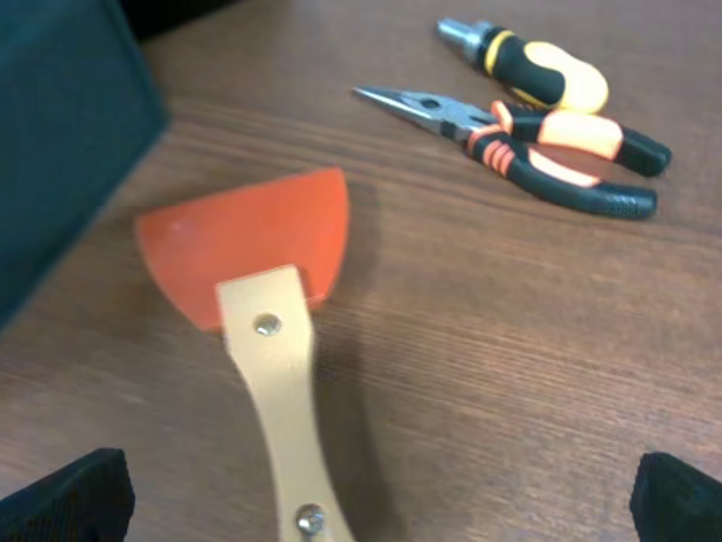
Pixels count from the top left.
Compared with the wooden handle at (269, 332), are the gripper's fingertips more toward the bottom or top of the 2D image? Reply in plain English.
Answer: The gripper's fingertips are closer to the bottom edge than the wooden handle at (269, 332).
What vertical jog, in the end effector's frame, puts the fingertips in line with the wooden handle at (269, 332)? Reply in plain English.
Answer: The gripper's vertical error to the wooden handle at (269, 332), expressed in its own frame, is 3.1 cm down.
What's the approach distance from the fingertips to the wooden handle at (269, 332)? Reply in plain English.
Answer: In the pointing direction, the distance still to close between the jaws and the wooden handle at (269, 332) is 11.0 cm.
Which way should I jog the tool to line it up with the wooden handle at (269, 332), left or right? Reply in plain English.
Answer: Relative to the gripper, the wooden handle at (269, 332) is on the left.
